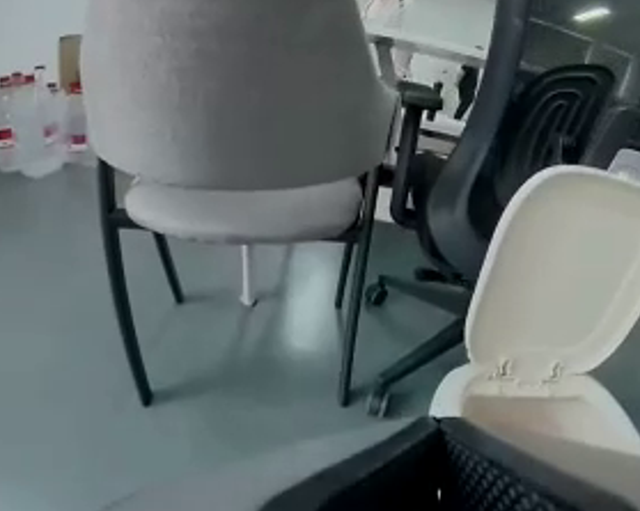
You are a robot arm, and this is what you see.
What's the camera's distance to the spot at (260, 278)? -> 1156 millimetres.
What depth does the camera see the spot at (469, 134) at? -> 456 millimetres.
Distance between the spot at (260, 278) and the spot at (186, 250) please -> 314 millimetres.
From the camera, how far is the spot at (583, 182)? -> 213 millimetres.
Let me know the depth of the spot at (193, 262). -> 1211 millimetres.
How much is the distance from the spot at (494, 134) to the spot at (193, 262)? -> 1046 millimetres.
